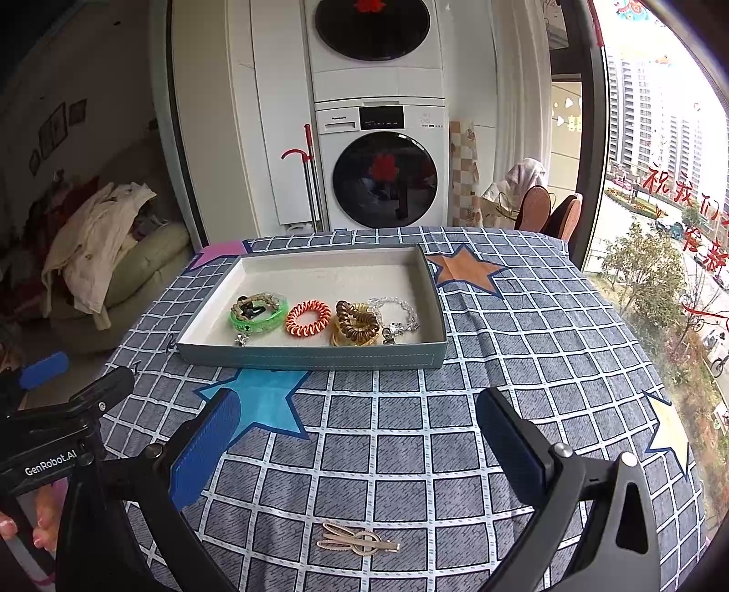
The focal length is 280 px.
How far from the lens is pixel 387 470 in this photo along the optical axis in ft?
0.615

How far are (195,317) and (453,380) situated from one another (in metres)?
0.306

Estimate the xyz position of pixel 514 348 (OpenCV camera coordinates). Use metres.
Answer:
(0.171, 0.040, 0.267)

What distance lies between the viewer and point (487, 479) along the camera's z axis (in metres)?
0.168

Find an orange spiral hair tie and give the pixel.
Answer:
[309,318]

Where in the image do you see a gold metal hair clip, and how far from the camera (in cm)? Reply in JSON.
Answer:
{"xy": [358, 542], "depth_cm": 14.2}

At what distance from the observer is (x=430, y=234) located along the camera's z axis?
50.3 cm

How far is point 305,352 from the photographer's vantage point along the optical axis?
25.5cm

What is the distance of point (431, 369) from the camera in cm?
26.3

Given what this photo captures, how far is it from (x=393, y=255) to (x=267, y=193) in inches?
41.03

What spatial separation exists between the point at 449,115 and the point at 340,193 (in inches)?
27.24

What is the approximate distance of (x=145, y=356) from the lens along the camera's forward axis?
308 millimetres

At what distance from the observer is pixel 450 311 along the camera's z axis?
1.073ft

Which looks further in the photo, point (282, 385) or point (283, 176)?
point (283, 176)

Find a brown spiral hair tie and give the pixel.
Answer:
(358, 319)

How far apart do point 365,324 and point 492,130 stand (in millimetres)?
1438

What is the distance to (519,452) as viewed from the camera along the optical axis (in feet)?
0.218

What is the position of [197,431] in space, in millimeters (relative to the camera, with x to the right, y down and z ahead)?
(-50, 38, 72)

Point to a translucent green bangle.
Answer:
(258, 314)

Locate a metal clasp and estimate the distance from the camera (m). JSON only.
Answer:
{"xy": [389, 335], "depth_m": 0.282}

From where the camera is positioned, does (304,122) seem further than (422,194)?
No

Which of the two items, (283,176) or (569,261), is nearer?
(569,261)
